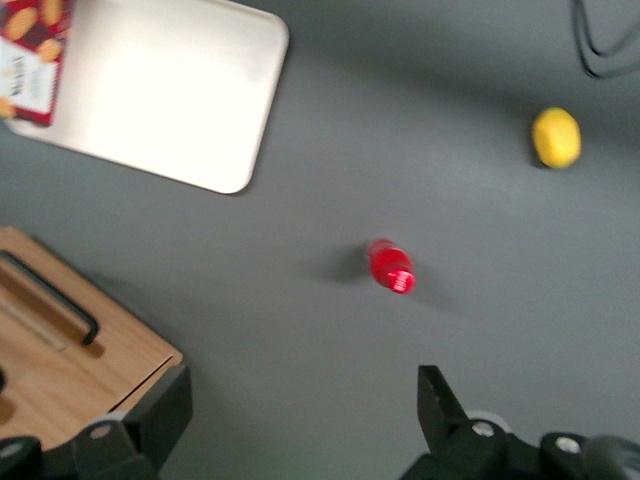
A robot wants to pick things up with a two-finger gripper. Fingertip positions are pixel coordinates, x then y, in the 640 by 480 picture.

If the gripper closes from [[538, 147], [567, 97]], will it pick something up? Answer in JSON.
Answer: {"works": false, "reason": "finger_hits_object"}

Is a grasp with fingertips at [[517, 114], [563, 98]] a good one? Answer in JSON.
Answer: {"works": false, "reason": "misses"}

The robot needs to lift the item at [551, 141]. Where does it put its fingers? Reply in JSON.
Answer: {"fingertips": [[525, 153], [579, 127]]}

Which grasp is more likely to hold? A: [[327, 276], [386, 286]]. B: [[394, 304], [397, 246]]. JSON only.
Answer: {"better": "B", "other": "finger_hits_object"}

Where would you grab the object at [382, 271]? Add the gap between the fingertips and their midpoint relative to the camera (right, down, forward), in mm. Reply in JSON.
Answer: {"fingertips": [[373, 284], [417, 261]], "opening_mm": 58, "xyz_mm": [82, 38, 448]}

